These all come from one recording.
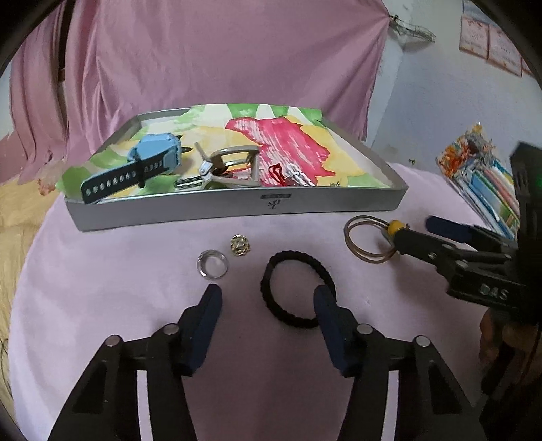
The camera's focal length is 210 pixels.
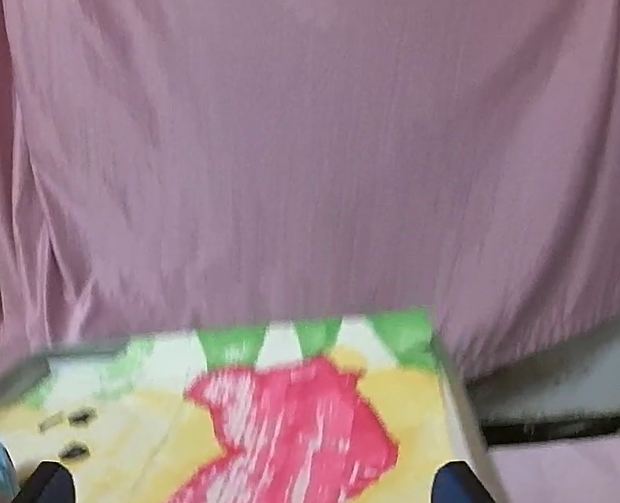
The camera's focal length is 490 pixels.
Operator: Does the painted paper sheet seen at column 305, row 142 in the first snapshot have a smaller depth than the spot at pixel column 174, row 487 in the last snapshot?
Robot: No
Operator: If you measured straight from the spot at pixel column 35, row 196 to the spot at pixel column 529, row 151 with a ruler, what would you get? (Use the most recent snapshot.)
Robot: 1029 mm
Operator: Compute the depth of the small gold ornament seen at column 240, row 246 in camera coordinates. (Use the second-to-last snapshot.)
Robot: 147 mm
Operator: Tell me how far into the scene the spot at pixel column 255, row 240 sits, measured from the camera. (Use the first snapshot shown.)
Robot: 157 mm
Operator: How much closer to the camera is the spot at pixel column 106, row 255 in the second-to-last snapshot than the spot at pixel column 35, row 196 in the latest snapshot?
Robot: 807 mm
